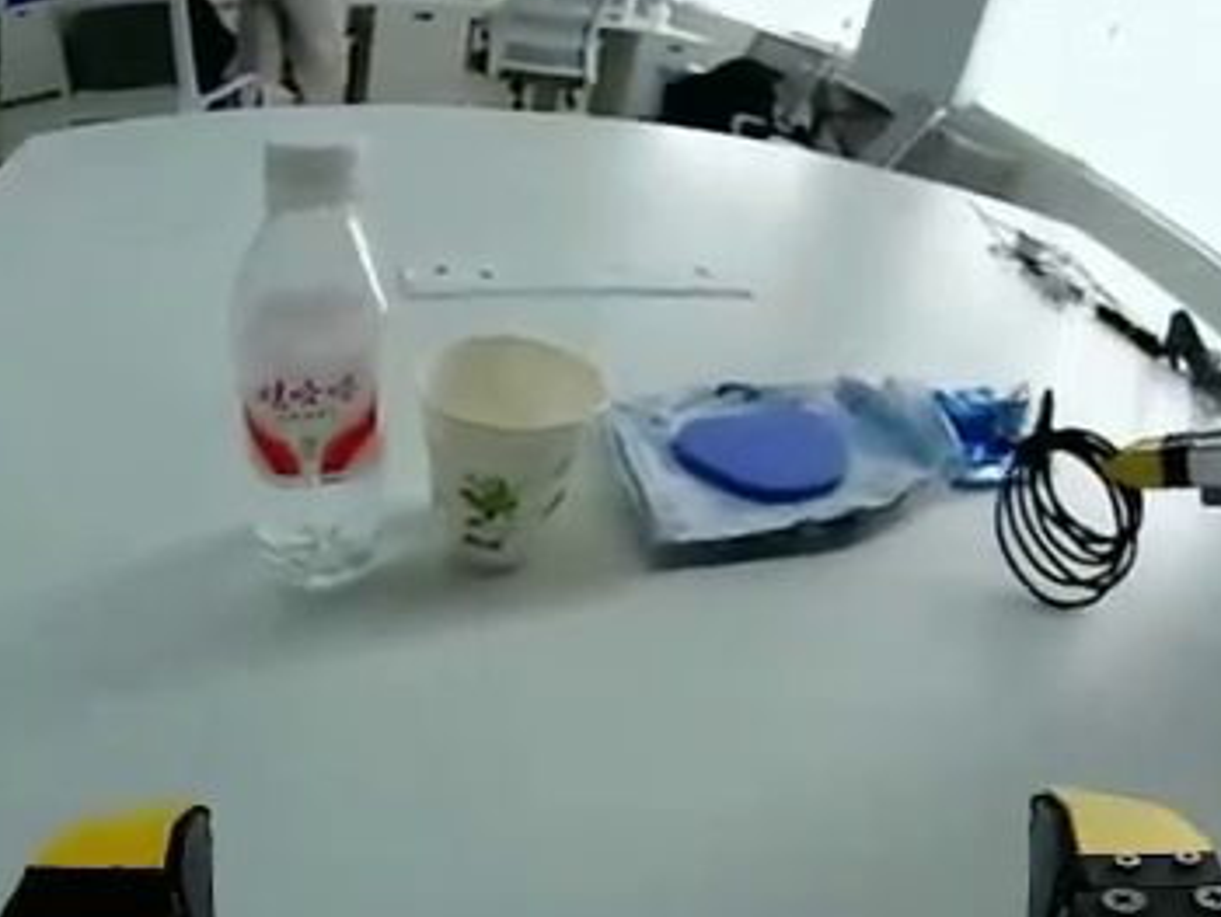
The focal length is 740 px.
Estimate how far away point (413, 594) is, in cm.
29.5
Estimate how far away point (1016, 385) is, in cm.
61.1
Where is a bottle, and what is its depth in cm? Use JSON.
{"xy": [305, 298], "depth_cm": 20.5}
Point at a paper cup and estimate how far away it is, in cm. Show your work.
Location: (514, 402)
Opposite edges: (448, 548), (535, 342)
Size in pixels = sqrt((535 - 448)^2 + (548 - 342)^2) = 224 px
Physical size: about 9.4 cm
Depth = focal length * physical size / size in pixels = 740 * 9.4 / 224 = 31.1 cm
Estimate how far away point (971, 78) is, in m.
2.238
